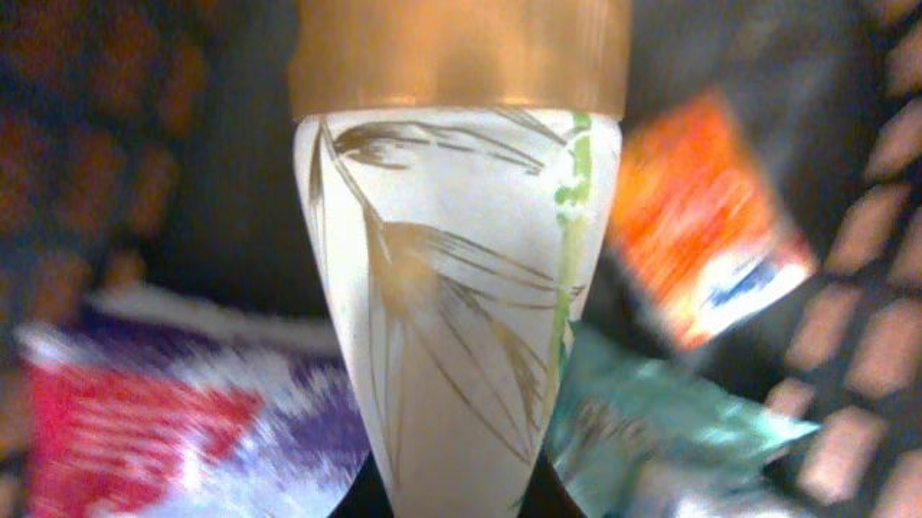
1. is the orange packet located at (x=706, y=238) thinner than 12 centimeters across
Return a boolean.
True
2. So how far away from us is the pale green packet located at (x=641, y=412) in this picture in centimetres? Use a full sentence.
The depth of the pale green packet located at (x=641, y=412) is 16.2 centimeters.
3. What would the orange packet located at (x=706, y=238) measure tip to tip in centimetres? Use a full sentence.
The longest measurement of the orange packet located at (x=706, y=238) is around 7.4 centimeters.
